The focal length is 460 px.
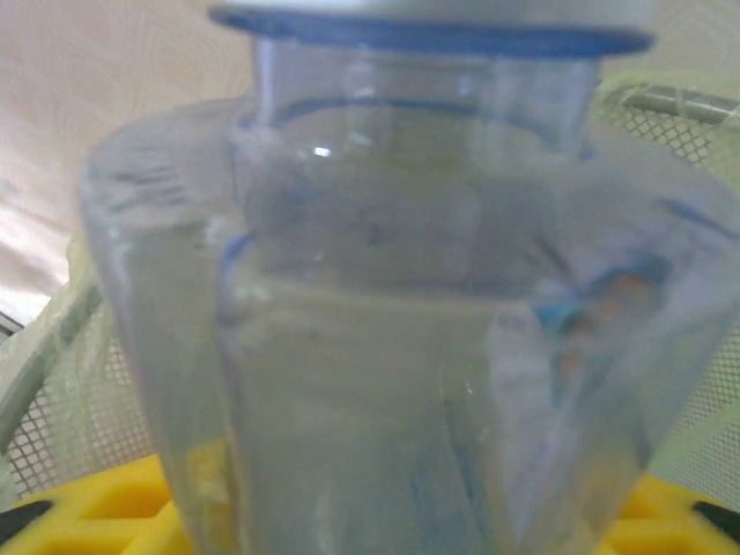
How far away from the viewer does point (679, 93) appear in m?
0.14

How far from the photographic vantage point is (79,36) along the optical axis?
8.74 inches

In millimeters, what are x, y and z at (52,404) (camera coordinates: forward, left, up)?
(141, 99, -38)

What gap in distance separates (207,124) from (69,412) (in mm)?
165

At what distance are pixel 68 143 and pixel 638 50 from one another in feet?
1.05

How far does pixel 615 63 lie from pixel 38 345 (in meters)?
0.23

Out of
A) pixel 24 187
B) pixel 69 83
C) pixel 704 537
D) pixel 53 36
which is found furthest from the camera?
pixel 24 187

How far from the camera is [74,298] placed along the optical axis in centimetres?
15.7

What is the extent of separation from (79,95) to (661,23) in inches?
11.26

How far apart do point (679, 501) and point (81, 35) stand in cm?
28.7

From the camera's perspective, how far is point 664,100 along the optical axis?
5.60 inches

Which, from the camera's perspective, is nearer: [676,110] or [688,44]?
[676,110]

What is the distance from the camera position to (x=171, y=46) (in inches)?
8.51

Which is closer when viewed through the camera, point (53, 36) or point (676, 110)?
point (676, 110)

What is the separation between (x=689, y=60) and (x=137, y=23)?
23.7 cm

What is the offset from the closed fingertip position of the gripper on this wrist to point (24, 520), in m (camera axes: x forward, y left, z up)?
(-0.034, 0.046, 0.005)

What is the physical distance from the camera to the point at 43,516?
0.06 metres

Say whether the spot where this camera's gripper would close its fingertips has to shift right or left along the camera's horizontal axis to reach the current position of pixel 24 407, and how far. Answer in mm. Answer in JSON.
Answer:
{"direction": "left", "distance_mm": 106}

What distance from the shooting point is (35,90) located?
0.848ft

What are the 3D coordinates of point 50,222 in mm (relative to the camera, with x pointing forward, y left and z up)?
(381, 270, 50)

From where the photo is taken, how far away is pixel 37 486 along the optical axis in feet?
0.43

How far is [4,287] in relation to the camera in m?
0.53

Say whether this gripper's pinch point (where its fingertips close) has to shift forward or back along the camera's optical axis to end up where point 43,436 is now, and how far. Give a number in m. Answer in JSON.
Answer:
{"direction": "forward", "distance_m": 0.045}

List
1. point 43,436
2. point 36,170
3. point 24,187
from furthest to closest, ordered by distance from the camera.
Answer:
1. point 24,187
2. point 36,170
3. point 43,436

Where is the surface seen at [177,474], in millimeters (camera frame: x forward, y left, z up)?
(72, 31, -31)

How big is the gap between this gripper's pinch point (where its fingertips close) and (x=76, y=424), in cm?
10.9

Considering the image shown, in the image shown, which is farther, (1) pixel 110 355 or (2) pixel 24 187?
(2) pixel 24 187
